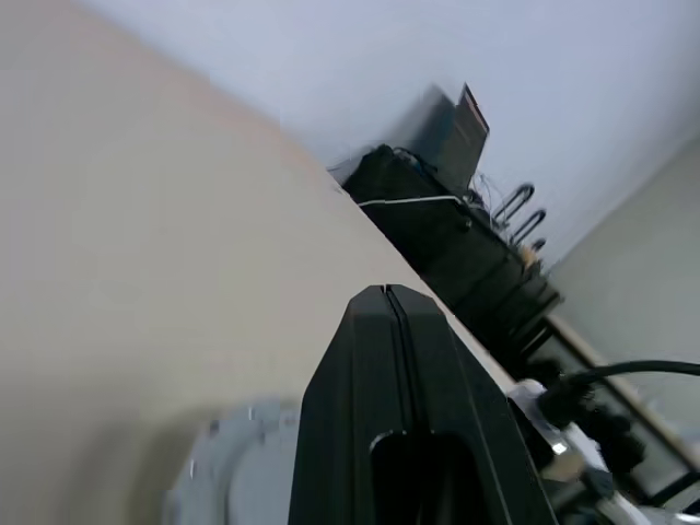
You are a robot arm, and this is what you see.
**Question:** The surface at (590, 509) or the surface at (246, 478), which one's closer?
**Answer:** surface at (246, 478)

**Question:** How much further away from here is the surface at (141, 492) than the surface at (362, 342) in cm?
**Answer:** 8.9

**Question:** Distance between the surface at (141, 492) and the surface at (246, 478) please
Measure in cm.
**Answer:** 3.8

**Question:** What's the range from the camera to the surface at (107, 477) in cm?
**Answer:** 15.5

